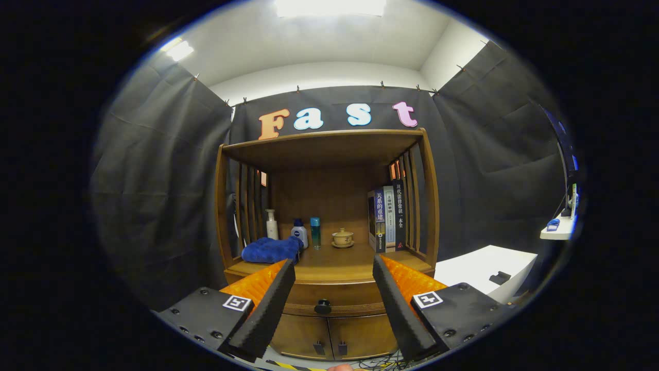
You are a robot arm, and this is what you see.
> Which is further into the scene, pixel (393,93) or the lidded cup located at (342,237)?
pixel (393,93)
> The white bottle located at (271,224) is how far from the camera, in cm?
64.1 centimetres
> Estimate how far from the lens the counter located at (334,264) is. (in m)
0.460 metres
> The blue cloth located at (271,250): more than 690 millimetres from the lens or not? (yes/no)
no
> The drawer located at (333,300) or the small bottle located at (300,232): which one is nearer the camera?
the drawer
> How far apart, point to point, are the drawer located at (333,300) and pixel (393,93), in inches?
73.1 inches
